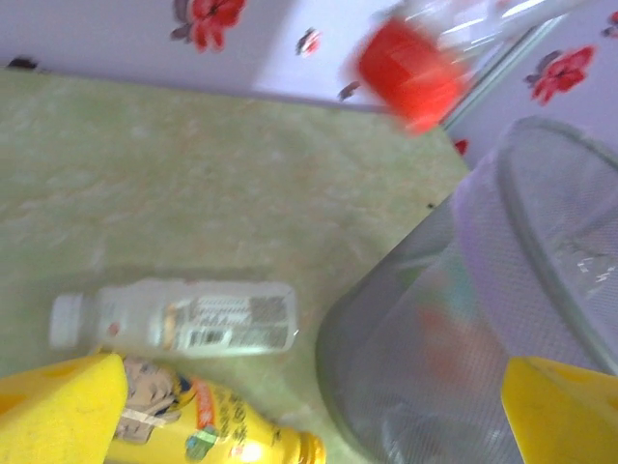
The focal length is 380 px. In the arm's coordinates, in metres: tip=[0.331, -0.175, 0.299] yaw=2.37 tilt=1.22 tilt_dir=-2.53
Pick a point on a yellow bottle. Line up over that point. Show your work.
Yellow bottle: pixel (179, 420)
Spot straight below the gripper: (164, 457)
Gap right in the picture: about 0.002 m
Gap up in the picture: about 0.022 m
Picture right, in the arm's axes = (cos(yaw), sin(yaw)) = (cos(2.37), sin(2.37)) = (-0.717, 0.697)
Picture up, in the arm's axes = (-sin(yaw), cos(yaw)) = (-0.697, -0.717)
Move = gap right * picture right + gap up * picture up = 0.002 * (-0.717, 0.697) + 0.022 * (-0.697, -0.717) = (-0.017, -0.014) m
Target = tip + move = (0.331, -0.175) + (-0.017, -0.014) = (0.314, -0.189) m
Distance to move = sqrt((-0.017)^2 + (-0.014)^2) = 0.022 m
Lined up already (within 0.02 m)? 0.022 >= 0.02, so no
